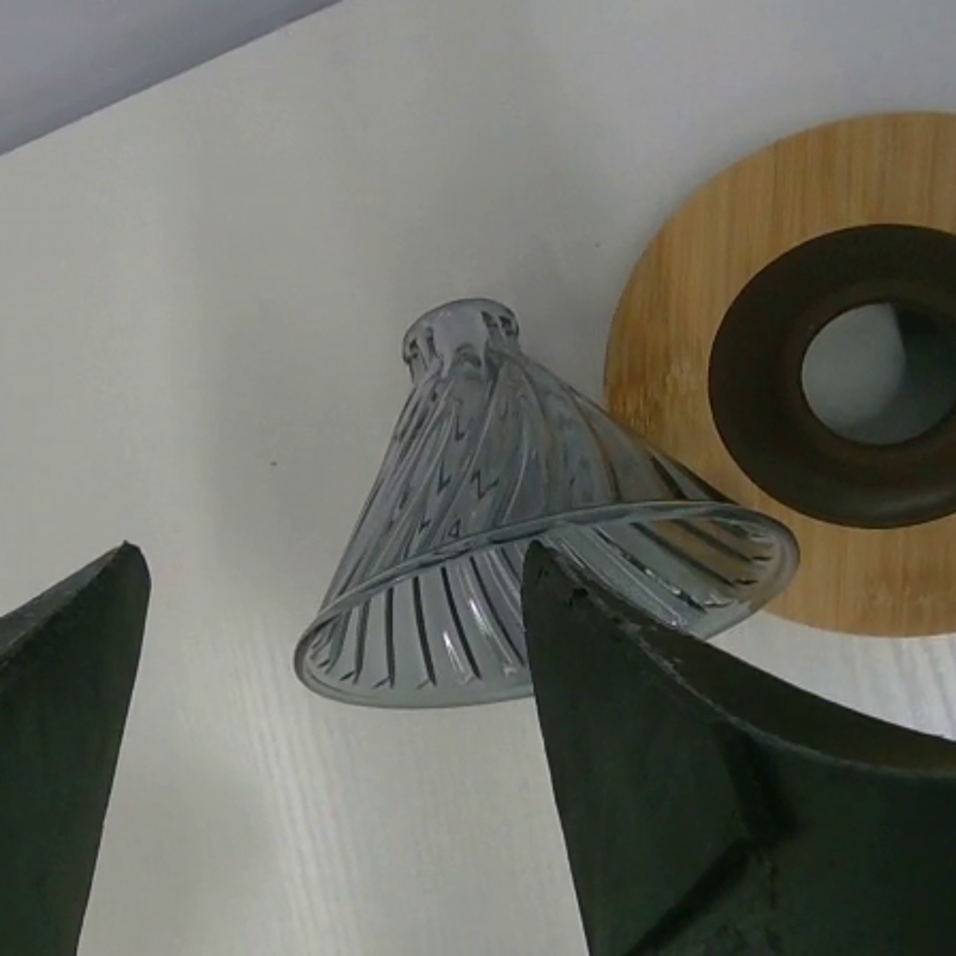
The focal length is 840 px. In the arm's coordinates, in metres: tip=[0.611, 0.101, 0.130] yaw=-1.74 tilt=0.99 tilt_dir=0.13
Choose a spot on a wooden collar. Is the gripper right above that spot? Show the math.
Wooden collar: pixel (839, 370)
Where the gripper would land: (360, 559)
Error right in the image ≈ 0.091 m
Error up in the image ≈ 0.043 m
Image right, in the arm's axes = (cos(yaw), sin(yaw)) = (cos(-1.74), sin(-1.74)) = (-0.168, -0.986)
Image up, in the arm's axes = (-sin(yaw), cos(yaw)) = (0.986, -0.168)
Move = error right · image right + error up · image up = 0.091 · (-0.168, -0.986) + 0.043 · (0.986, -0.168) = (0.027, -0.097) m
Target = tip + move = (0.611, 0.101) + (0.027, -0.097) = (0.638, 0.004) m
Length of the move = √(0.027² + (-0.097)²) = 0.101 m
Lined up (within 0.02 m)? 0.101 ≥ 0.02, so no
